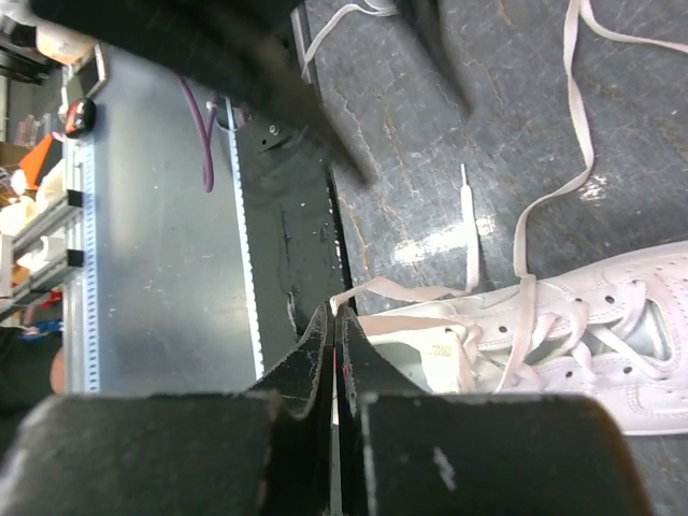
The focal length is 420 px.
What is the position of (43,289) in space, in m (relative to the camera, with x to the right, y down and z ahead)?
(-0.536, 0.055, 0.747)

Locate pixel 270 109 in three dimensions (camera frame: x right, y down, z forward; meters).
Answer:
(-0.025, -0.052, 0.145)

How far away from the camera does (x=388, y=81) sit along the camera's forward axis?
14.97 inches

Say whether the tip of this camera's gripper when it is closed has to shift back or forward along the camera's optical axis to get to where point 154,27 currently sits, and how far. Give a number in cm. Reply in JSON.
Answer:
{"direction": "back", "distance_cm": 3.1}

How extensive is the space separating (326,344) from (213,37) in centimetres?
9.8

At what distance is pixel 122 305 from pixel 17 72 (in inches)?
129.40

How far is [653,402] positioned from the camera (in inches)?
7.99

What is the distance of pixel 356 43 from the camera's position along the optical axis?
0.407 m

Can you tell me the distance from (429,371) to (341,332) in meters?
0.151

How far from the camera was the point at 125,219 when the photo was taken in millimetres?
627

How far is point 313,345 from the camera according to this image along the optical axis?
10.5 centimetres

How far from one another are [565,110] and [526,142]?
3.2 centimetres

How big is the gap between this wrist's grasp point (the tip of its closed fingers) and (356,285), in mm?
228

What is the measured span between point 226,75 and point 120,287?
56.8 cm

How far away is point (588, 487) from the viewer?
3.0 centimetres

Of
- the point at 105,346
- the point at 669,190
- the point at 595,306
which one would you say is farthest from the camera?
the point at 105,346

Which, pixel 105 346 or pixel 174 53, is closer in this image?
pixel 174 53

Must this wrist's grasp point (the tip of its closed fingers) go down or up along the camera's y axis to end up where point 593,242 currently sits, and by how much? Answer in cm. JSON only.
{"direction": "up", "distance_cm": 3.2}

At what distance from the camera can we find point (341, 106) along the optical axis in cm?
41.0

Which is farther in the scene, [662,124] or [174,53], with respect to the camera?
[662,124]

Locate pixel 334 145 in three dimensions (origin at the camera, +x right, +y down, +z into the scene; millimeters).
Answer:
(-3, -44, 162)

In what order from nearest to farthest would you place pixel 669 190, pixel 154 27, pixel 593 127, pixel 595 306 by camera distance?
pixel 154 27 → pixel 595 306 → pixel 669 190 → pixel 593 127

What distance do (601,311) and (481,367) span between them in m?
0.063

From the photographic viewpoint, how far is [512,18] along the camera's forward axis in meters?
0.319

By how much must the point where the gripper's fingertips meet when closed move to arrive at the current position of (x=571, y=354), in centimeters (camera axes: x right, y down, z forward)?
(11.2, 2.5, 5.2)

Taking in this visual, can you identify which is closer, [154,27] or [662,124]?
[154,27]

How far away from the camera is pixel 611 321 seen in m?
0.195
